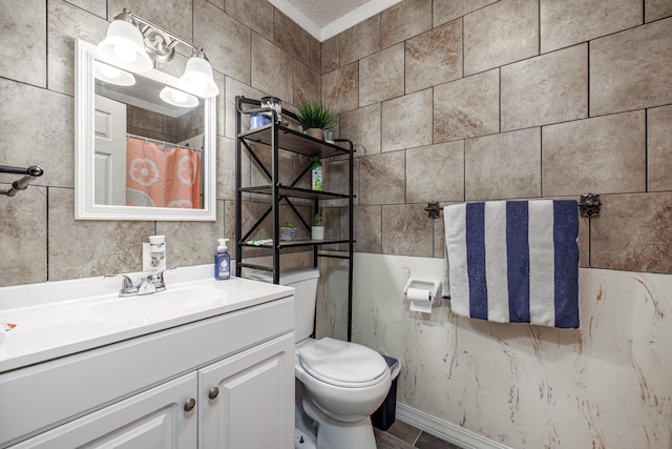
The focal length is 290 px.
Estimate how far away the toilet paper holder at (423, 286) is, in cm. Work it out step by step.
Opposite edges: (404, 288), (442, 293)
Physical size ≈ 20.7 cm
Size in the image = √((442 - 404)² + (293 - 288)²) = 38 px
Depth = focal length · physical size / size in the image = 290 · 20.7 / 38 = 158.0 cm
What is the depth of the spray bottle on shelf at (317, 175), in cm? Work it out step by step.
Opposite edges: (317, 156), (317, 190)
Physical size ≈ 21.0 cm
Size in the image = 190 - 156 = 34 px
Depth = focal length · physical size / size in the image = 290 · 21.0 / 34 = 179.1 cm
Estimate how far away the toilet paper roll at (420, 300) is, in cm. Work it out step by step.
Opposite edges: (406, 297), (431, 297)
Physical size ≈ 13.2 cm
Size in the image = 431 - 406 = 25 px
Depth = focal length · physical size / size in the image = 290 · 13.2 / 25 = 153.1 cm
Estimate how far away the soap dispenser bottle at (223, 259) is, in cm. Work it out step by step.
Opposite edges: (222, 238), (222, 280)
Physical size ≈ 20.2 cm
Size in the image = 280 - 238 = 42 px
Depth = focal length · physical size / size in the image = 290 · 20.2 / 42 = 139.5 cm
